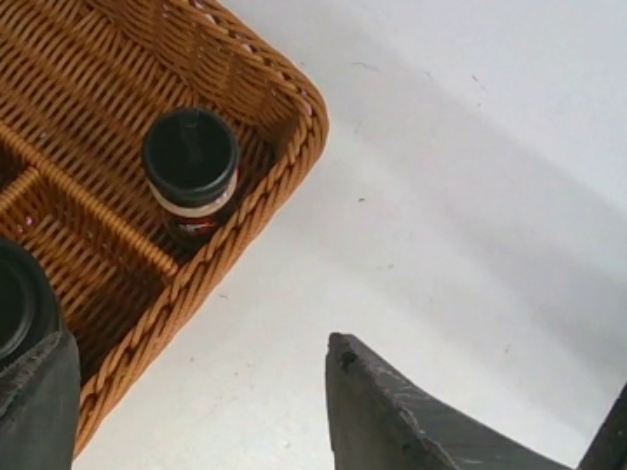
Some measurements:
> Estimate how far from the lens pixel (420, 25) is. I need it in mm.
507 millimeters, roughly.
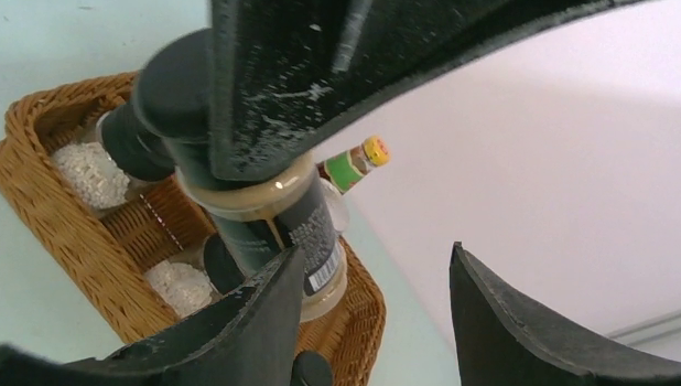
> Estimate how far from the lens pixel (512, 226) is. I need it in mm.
768 millimeters, roughly.
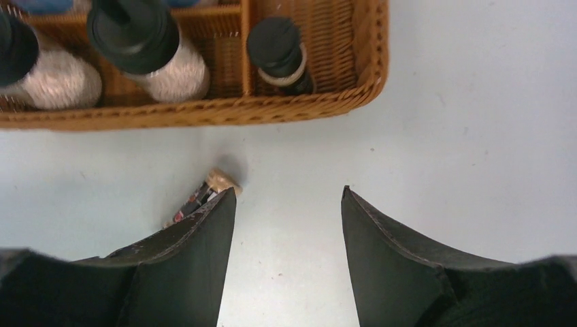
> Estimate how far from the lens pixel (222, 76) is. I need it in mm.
324 millimeters, roughly.
